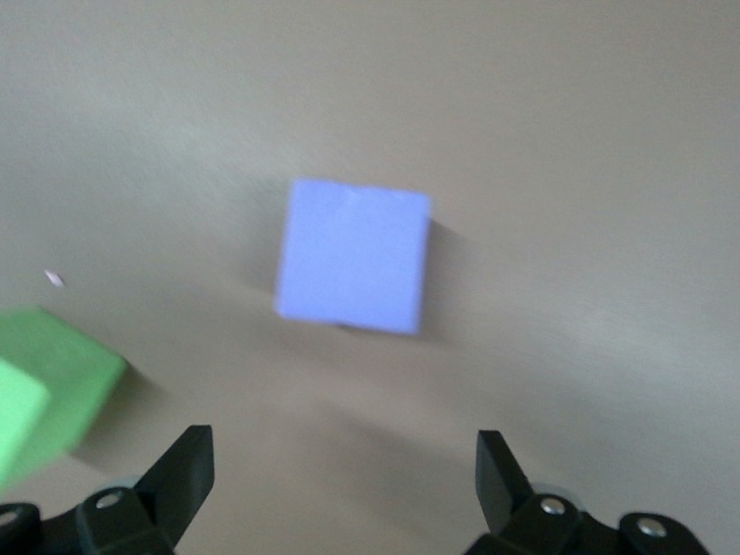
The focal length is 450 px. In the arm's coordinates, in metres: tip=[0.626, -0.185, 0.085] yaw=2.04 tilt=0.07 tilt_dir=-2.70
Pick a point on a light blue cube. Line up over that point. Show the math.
Light blue cube: at (355, 239)
Where the gripper would land: (355, 391)
Offset right in the image ~ 0.004 m
Offset up in the image ~ 0.080 m
Image right, in the arm's axes = (cos(yaw), sin(yaw)) = (cos(2.04), sin(2.04)) = (-0.452, 0.892)
Image up, in the arm's axes = (-sin(yaw), cos(yaw)) = (-0.892, -0.452)
Move = offset right * image right + offset up * image up = 0.004 * (-0.452, 0.892) + 0.080 * (-0.892, -0.452) = (-0.073, -0.033) m
New position = tip + move = (0.626, -0.185) + (-0.073, -0.033) = (0.553, -0.218) m
Length of the move = sqrt((-0.073)**2 + (-0.033)**2) = 0.080 m
Lined up before moving (within 0.02 m)? 0.080 >= 0.02, so no
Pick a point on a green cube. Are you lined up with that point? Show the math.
Green cube: at (58, 375)
Where the gripper would land: (355, 391)
Offset right in the image ~ -0.135 m
Offset up in the image ~ 0.020 m
Image right, in the arm's axes = (cos(yaw), sin(yaw)) = (cos(2.04), sin(2.04)) = (-0.452, 0.892)
Image up, in the arm's axes = (-sin(yaw), cos(yaw)) = (-0.892, -0.452)
Move = offset right * image right + offset up * image up = -0.135 * (-0.452, 0.892) + 0.020 * (-0.892, -0.452) = (0.043, -0.129) m
New position = tip + move = (0.626, -0.185) + (0.043, -0.129) = (0.669, -0.314) m
Length of the move = sqrt(0.043**2 + (-0.129)**2) = 0.136 m
Lined up (within 0.02 m)? 0.136 >= 0.02, so no
